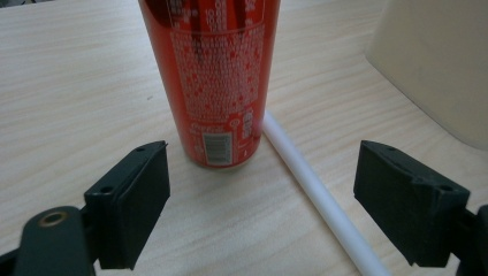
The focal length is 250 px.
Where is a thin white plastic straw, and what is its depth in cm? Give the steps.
Location: (313, 196)
Opposite edges: (314, 204), (330, 192)
Size in pixels = √((330 − 314)² + (204 − 192)²) = 20 px
True size ≈ 1.2 cm
Distance = focal length × true size / size in pixels = 250 × 1.2 / 20 = 15.0 cm
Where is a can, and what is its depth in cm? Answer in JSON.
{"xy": [213, 75], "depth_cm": 10.3}
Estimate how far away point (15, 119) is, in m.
0.188
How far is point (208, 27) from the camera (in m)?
0.088
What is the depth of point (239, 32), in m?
0.093
